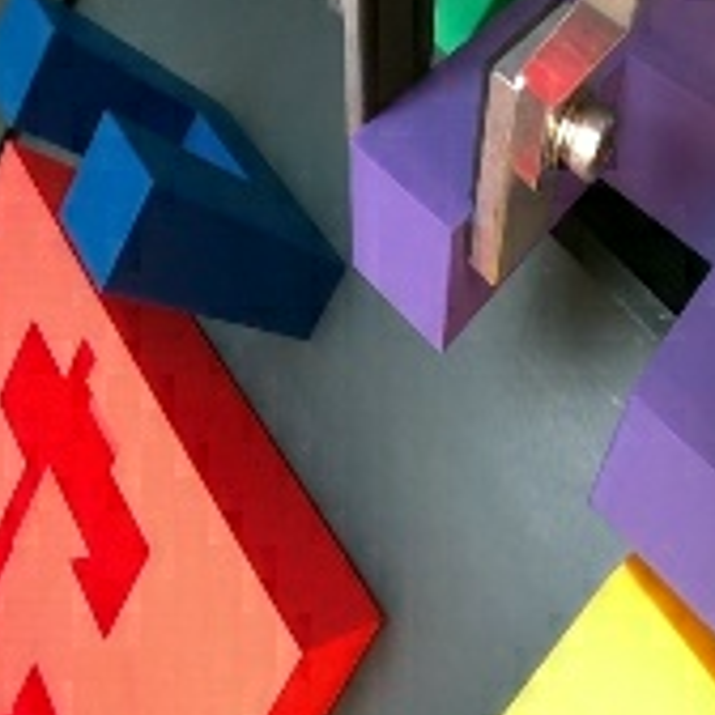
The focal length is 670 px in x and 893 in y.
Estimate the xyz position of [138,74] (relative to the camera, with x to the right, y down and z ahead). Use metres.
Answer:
(-0.083, -0.081, 0.253)

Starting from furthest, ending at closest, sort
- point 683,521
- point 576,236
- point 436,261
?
point 576,236 > point 436,261 > point 683,521

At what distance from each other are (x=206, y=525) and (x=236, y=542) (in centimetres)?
1.4

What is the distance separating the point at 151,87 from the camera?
0.26 m

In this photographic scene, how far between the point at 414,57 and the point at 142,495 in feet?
0.51

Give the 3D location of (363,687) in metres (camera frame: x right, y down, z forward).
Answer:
(0.003, 0.093, 0.256)

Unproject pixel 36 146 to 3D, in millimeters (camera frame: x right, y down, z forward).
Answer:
(-187, -93, 395)

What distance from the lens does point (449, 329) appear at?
6.72 inches

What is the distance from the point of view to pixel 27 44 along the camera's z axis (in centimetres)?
22.9

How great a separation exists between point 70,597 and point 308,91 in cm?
18.2

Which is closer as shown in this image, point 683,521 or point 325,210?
point 683,521

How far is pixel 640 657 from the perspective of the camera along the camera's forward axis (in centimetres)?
17.2

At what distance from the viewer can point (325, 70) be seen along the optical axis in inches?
11.30

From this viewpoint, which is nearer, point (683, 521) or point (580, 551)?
point (683, 521)

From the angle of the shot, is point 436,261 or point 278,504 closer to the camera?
point 436,261

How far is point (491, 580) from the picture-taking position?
0.23m

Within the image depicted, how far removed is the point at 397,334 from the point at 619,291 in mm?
100

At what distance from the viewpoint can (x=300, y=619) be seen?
21.8 cm

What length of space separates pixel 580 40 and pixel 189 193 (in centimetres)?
12.3

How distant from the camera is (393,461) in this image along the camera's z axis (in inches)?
10.08

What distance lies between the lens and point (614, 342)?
0.21m

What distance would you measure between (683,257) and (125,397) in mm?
200

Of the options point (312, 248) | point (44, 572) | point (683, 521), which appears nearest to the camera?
point (683, 521)
